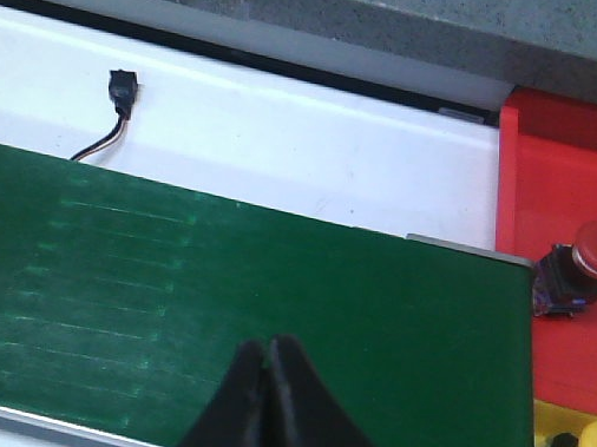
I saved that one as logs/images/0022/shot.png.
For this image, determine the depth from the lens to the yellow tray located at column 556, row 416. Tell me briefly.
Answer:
Looks like 0.358 metres.
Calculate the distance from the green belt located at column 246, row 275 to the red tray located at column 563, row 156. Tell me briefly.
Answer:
roughly 0.308 metres
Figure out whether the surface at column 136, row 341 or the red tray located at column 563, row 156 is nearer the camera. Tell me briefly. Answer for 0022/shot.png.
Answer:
Going with the surface at column 136, row 341.
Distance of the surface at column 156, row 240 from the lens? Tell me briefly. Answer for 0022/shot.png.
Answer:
About 0.328 metres from the camera.
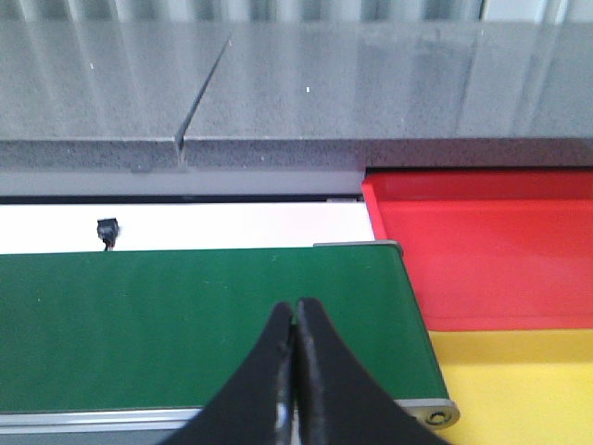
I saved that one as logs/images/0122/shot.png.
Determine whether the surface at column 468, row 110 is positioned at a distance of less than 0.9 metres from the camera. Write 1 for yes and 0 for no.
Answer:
1
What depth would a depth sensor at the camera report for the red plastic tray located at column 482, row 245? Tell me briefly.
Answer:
The depth is 0.509 metres.
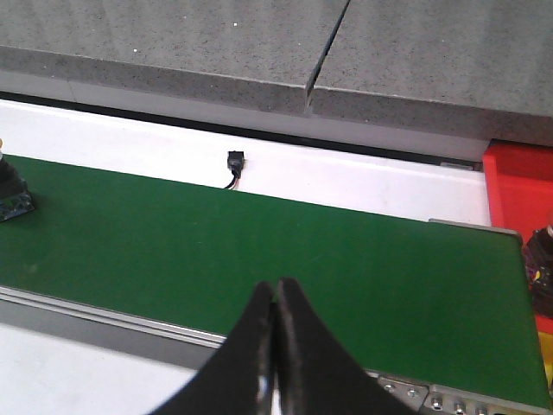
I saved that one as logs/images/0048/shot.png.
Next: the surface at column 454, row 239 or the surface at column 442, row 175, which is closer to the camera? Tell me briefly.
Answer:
Looks like the surface at column 454, row 239.
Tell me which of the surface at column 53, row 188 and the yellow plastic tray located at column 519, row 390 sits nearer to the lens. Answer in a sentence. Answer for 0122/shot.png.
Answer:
The yellow plastic tray located at column 519, row 390 is closer to the camera.
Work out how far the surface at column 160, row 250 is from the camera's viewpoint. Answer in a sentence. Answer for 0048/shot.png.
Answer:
The camera is 0.367 metres from the surface at column 160, row 250.
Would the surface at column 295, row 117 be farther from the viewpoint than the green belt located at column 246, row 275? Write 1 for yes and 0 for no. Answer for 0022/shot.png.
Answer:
1
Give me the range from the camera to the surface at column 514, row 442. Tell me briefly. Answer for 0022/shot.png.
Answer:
Maybe 0.301 metres.
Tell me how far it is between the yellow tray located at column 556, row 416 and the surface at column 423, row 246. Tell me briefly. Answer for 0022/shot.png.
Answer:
It's about 0.129 metres.
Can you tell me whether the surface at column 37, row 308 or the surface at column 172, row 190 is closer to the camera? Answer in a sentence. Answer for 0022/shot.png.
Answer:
It looks like the surface at column 37, row 308 is nearer.
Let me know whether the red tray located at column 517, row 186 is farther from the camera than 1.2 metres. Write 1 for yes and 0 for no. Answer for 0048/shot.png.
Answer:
0
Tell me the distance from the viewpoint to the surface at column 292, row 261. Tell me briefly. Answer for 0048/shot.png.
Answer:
Roughly 0.357 metres.
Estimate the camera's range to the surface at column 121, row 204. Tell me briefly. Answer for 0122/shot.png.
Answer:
It's 0.584 metres away.
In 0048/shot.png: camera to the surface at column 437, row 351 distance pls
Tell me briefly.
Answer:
The depth is 0.300 metres.
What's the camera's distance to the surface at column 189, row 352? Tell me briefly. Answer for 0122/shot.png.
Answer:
Its depth is about 0.310 metres.
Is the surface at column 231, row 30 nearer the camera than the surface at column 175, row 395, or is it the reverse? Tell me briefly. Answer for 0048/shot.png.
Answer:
The closer one is the surface at column 175, row 395.
